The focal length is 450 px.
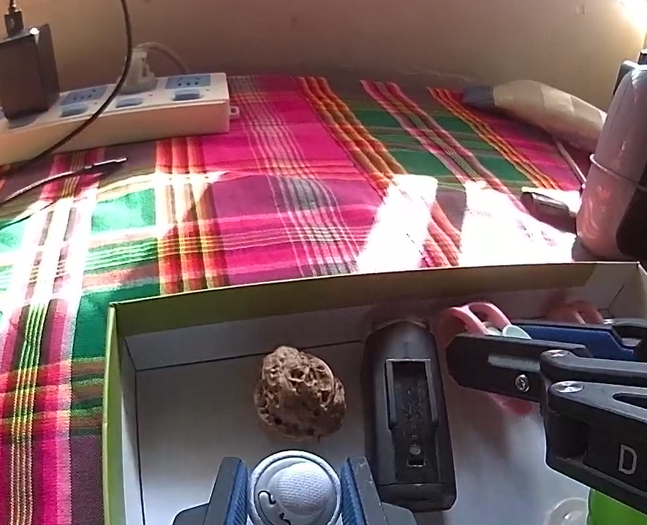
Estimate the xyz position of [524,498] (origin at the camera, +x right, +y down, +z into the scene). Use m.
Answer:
(0.072, 0.077, 0.129)

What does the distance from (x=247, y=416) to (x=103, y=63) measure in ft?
1.340

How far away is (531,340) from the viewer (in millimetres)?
124

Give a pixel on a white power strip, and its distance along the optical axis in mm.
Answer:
(93, 133), 276 mm

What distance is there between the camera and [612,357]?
0.121 m

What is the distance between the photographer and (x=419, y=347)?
14.6 cm

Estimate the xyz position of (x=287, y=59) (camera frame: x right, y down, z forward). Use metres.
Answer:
(-0.034, -0.218, 0.443)

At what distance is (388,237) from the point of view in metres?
0.231

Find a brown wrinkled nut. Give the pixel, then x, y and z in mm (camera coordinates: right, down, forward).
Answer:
[299,395], at (-7, 37, 121)

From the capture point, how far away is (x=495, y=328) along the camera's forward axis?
15.5 cm

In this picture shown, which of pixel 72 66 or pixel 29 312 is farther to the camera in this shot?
pixel 72 66

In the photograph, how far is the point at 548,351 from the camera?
0.112 meters

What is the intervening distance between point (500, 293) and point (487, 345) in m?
0.048

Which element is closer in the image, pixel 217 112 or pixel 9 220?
pixel 9 220

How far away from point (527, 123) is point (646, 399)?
42.3 centimetres

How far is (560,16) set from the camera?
17.89 inches

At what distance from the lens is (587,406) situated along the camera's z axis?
0.074 metres

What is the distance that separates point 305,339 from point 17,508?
11.8 cm

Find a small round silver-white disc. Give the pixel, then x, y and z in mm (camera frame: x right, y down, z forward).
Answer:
(295, 497), at (-6, 56, 97)

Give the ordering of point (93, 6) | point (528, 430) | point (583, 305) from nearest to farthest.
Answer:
point (528, 430) → point (583, 305) → point (93, 6)
